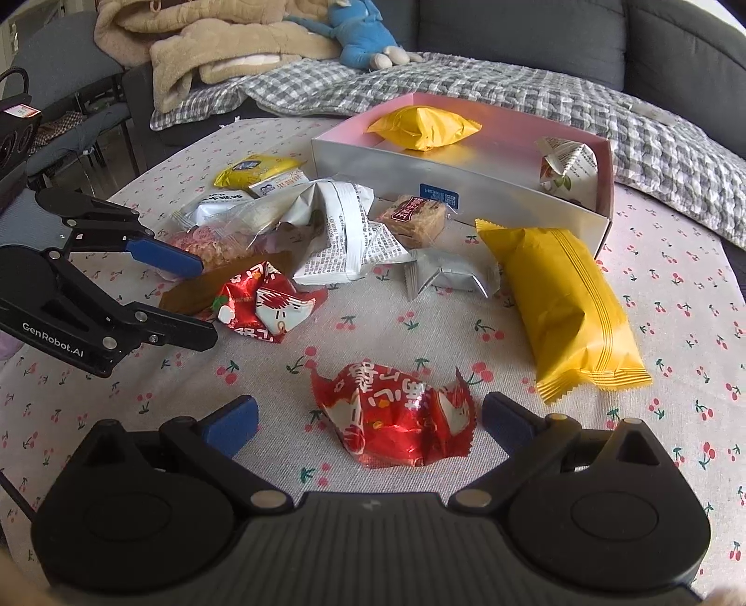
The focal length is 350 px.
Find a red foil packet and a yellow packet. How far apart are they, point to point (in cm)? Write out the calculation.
Red foil packet: at (387, 417), depth: about 11.6 cm
Yellow packet: at (573, 316), depth: about 14.2 cm
Difference across the image: about 9.6 cm
Depth difference = 14.2 - 11.6 = 2.6 cm
Total distance = sqrt(difference across the image^2 + depth difference^2) = sqrt(9.6^2 + 2.6^2) = 9.9 cm
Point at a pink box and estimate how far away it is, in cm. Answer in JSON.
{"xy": [503, 158], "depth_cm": 32.5}
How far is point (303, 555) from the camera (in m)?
0.042
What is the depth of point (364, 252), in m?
0.195
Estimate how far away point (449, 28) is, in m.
0.649
